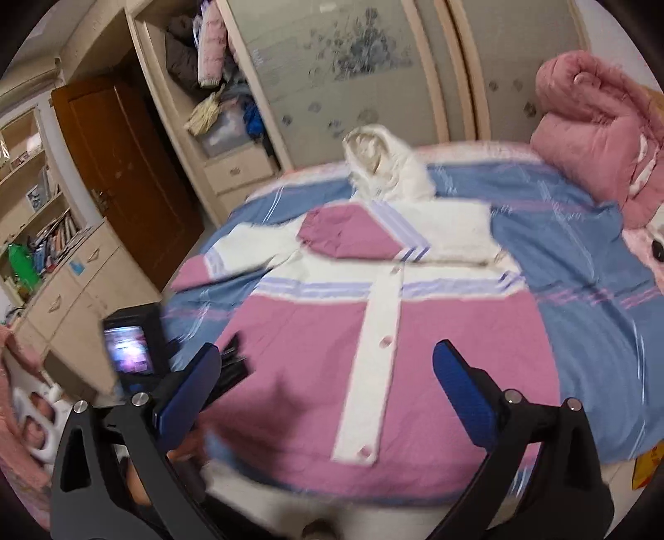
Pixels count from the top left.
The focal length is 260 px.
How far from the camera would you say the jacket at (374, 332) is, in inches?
Around 15.0in.
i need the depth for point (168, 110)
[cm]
Depth: 103.0cm.
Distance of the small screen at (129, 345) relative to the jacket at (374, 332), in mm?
327mm
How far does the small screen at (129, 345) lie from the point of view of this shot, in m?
Roughly 0.170m.
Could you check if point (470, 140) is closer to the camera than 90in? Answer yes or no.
Yes.
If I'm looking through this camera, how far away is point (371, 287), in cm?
46.2cm or so.
